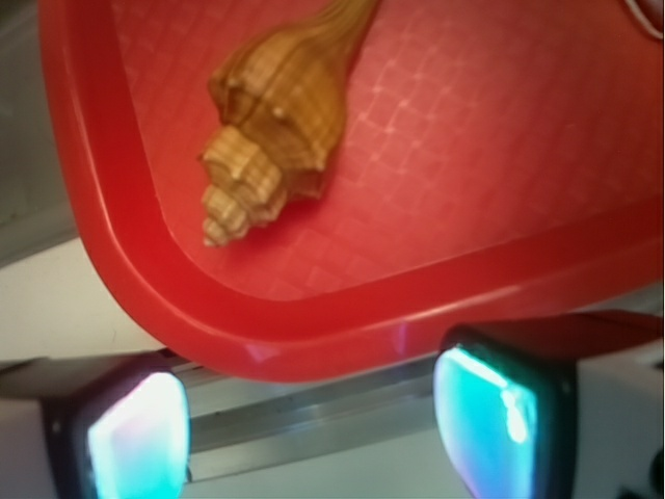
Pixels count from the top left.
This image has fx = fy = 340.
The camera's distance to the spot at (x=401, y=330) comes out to 83 mm.
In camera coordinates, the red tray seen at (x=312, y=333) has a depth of 87 mm.
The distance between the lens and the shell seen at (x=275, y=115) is 67 mm.
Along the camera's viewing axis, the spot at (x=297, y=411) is 107 mm out.
